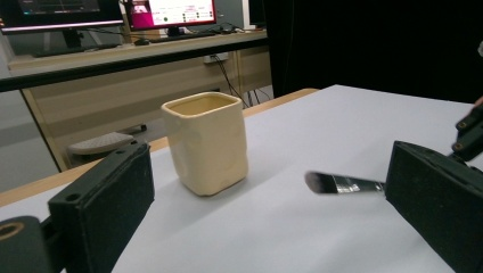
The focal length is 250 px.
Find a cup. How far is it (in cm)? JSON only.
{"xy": [202, 116], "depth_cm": 25.7}
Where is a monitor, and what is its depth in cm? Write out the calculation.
Pixel: (152, 14)
Edge pixels: (128, 18), (215, 18)
Apparent size = 215 - 128 = 87 px
Physical size ≈ 60.7 cm
Depth = focal length · physical size / apparent size = 250 · 60.7 / 87 = 174.4 cm
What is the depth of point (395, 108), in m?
0.516
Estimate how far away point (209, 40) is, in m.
1.493
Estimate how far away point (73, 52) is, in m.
1.347
